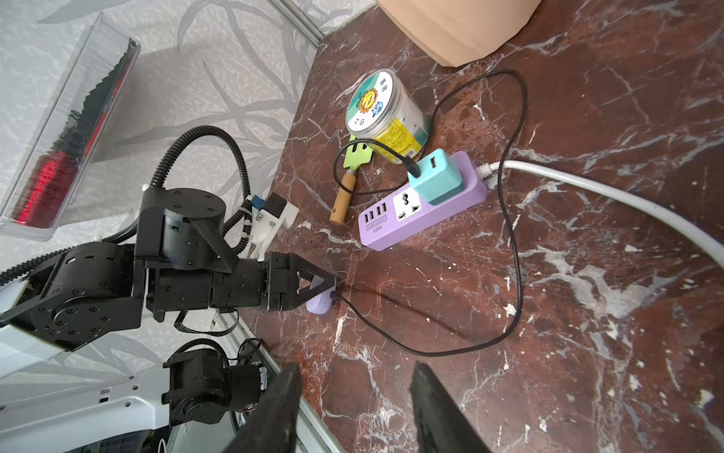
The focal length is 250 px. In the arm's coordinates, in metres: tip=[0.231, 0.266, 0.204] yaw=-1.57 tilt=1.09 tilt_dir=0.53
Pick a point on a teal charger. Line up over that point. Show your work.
Teal charger: at (438, 184)
Where the gripper would land: (510, 360)
Gap right in the image ≈ -0.016 m
Gap up in the image ≈ 0.146 m
Image right, in the arm's axes = (cos(yaw), sin(yaw)) = (cos(-1.57), sin(-1.57)) = (0.001, -1.000)
Image up, in the arm's axes = (-sin(yaw), cos(yaw)) = (1.000, 0.001)
Move = gap right × image right + gap up × image up = -0.016 × (0.001, -1.000) + 0.146 × (1.000, 0.001) = (0.146, 0.016) m
Target = tip + move = (0.231, 0.266) + (0.146, 0.016) = (0.377, 0.282) m
Distance to move = √(0.146² + 0.016²) = 0.147 m
Lined up already (within 0.02 m)? 0.147 ≥ 0.02, so no
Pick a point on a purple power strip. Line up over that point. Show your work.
Purple power strip: at (401, 214)
Where the gripper would land: (510, 360)
Gap right in the image ≈ -0.081 m
Gap up in the image ≈ 0.149 m
Image right, in the arm's axes = (cos(yaw), sin(yaw)) = (cos(-1.57), sin(-1.57)) = (0.001, -1.000)
Image up, in the arm's axes = (-sin(yaw), cos(yaw)) = (1.000, 0.001)
Move = gap right × image right + gap up × image up = -0.081 × (0.001, -1.000) + 0.149 × (1.000, 0.001) = (0.149, 0.081) m
Target = tip + move = (0.231, 0.266) + (0.149, 0.081) = (0.380, 0.347) m
Distance to move = √(0.149² + 0.081²) = 0.170 m
Lined up already (within 0.02 m)? 0.170 ≥ 0.02, so no
